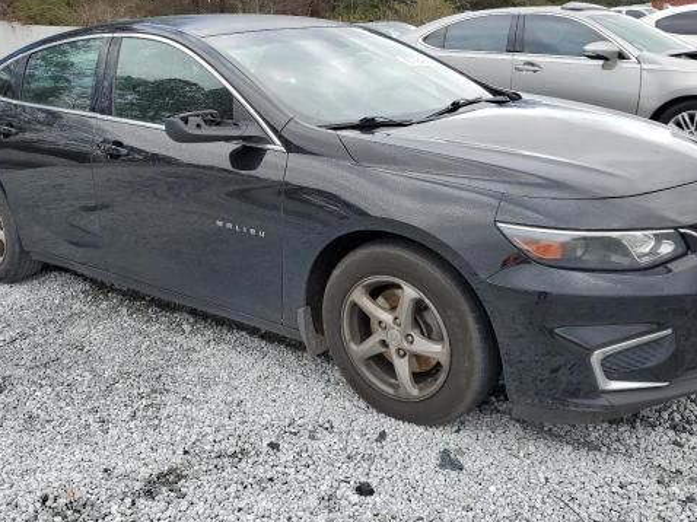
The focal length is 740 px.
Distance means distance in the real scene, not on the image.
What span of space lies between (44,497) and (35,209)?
1.98 meters

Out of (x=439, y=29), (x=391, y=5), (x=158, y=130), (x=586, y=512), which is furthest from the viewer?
(x=391, y=5)

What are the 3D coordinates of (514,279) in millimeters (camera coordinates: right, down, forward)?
(521, 57, 2342)

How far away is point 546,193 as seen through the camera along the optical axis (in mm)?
2369

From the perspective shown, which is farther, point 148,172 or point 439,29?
point 439,29

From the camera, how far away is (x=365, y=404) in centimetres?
296

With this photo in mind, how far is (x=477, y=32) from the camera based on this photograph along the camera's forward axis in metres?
7.49

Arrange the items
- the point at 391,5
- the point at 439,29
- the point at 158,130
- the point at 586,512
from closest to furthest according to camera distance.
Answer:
the point at 586,512, the point at 158,130, the point at 439,29, the point at 391,5

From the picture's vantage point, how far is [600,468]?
8.23 ft

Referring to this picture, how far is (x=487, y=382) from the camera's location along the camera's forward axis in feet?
8.37

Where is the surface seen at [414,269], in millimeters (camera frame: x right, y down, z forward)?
(227, 27, 2544)

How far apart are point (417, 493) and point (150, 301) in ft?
7.21

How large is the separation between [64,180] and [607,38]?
5203 millimetres

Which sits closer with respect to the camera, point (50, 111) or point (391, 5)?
point (50, 111)

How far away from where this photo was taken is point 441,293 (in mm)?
2499

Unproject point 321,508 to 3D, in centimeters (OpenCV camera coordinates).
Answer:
(-8, 78, 237)

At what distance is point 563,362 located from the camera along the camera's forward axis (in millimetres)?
2365

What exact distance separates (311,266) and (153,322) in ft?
4.35

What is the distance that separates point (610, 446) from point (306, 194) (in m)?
1.41

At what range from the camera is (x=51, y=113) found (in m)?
3.84

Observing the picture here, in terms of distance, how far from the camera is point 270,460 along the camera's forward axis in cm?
264

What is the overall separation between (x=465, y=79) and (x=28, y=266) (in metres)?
2.74

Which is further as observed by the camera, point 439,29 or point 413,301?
point 439,29
